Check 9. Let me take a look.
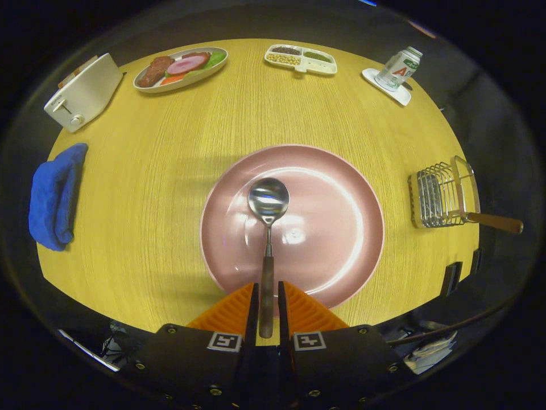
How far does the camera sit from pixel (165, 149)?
0.201 metres
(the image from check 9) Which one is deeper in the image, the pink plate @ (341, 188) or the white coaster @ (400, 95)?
the white coaster
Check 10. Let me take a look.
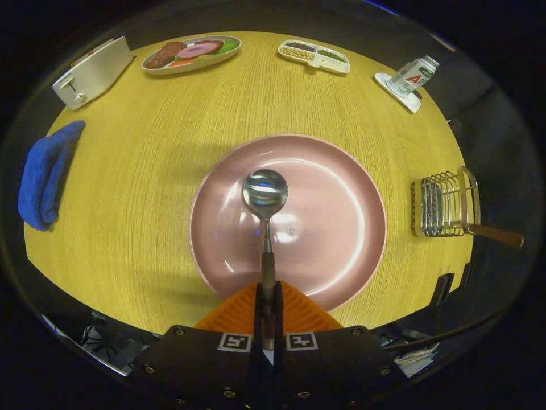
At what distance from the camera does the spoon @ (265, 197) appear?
0.164 metres
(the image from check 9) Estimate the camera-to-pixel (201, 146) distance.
0.209 metres
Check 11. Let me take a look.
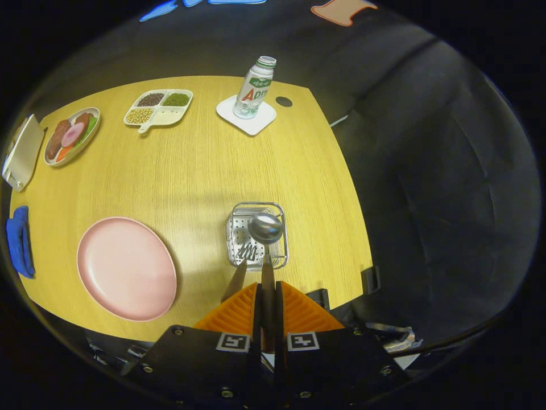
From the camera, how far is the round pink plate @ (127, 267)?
0.218 metres
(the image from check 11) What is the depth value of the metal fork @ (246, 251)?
0.286 metres
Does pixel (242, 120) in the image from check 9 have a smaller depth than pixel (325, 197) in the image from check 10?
no
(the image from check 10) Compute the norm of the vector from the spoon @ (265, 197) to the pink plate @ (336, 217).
0.083 metres
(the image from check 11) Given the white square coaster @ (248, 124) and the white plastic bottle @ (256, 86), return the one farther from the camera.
the white square coaster
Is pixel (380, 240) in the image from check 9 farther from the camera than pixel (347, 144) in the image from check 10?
no
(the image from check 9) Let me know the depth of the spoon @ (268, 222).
0.185 metres
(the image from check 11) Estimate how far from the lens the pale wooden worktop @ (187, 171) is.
0.329 metres
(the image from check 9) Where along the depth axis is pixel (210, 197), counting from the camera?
0.167 metres
